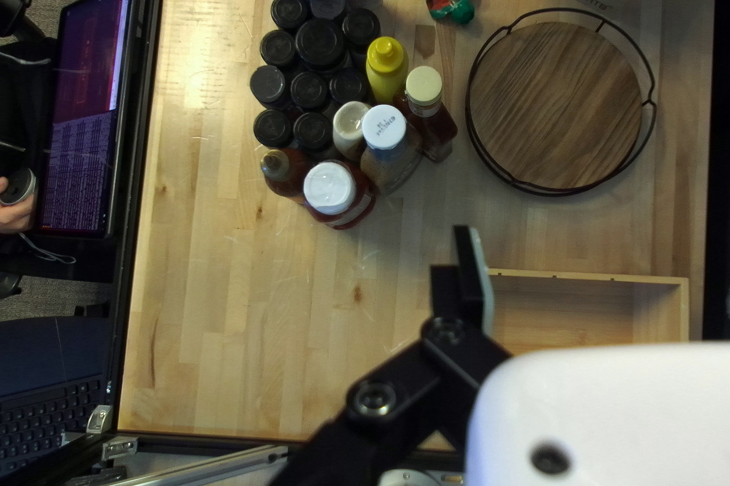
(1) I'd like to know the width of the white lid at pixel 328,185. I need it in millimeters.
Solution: 55
